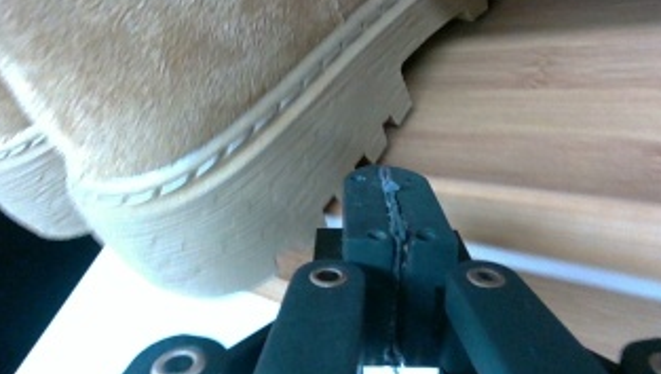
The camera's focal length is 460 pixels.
does the camera sit more than 2 inches from the spot at (655,172)
Answer yes or no. Answer: yes
Of the spot at (161,81) and the spot at (592,41), which has the smaller depth? Answer: the spot at (161,81)
How far does the camera sit from the spot at (556,138)? Answer: 5.2 inches
The spot at (467,47) is less than 12 inches from camera, true? Answer yes or no. Answer: yes
